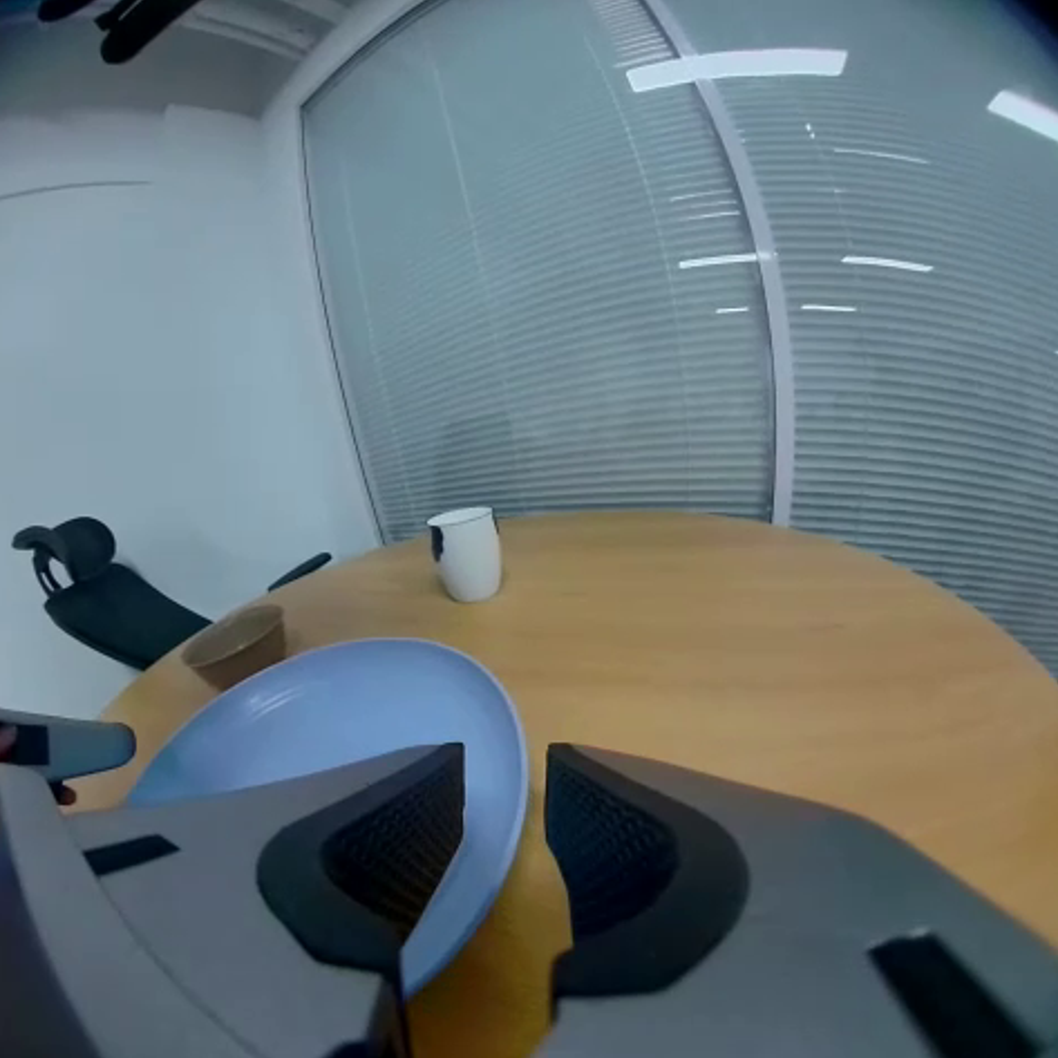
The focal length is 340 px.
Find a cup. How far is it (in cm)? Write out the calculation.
Position in the image: (464, 535)
Endpoints: (435, 559), (499, 550)
Span in pixels = √((499 − 435)² + (559 − 550)²) = 65 px
Actual span ≈ 6.8 cm
Depth = focal length × actual span ÷ span in pixels = 340 × 6.8 ÷ 65 = 35.6 cm
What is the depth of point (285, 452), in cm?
99.4
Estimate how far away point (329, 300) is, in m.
0.794
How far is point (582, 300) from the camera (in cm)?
54.3
